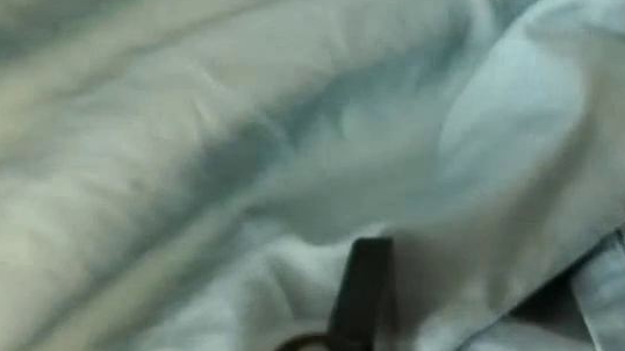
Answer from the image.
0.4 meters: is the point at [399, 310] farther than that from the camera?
no

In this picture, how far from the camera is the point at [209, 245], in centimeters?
The camera is 19.2 centimeters from the point at [209, 245].

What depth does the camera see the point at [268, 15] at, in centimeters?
Estimated at 18.3 centimeters.

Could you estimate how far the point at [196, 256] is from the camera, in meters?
Somewhere near 0.192 meters.

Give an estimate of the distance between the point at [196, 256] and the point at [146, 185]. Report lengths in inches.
Roughly 0.8 inches in a straight line.

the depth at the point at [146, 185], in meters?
About 0.185 meters from the camera.

